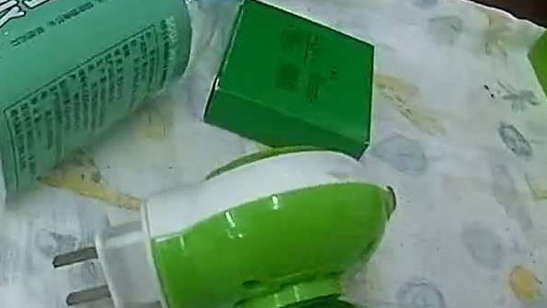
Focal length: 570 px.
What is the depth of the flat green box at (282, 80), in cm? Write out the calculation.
True size ≈ 5.9 cm
Endpoints: (222, 59), (370, 111)
Size in the image = sqrt((370 - 222)^2 + (111 - 59)^2) = 157 px
Depth = focal length * true size / size in the image = 570 * 5.9 / 157 = 21.4 cm
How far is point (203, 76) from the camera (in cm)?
22.1
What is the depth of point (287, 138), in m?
0.204
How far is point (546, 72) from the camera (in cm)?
28.8
